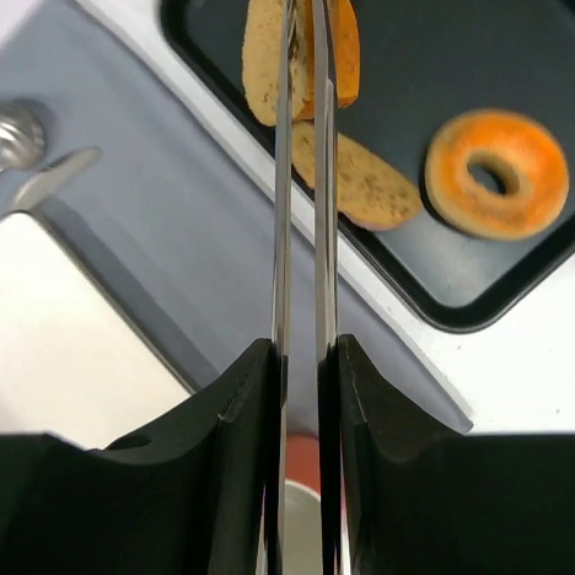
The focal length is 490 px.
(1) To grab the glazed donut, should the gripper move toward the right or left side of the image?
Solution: right
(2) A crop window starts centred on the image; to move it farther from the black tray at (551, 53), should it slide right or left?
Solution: left
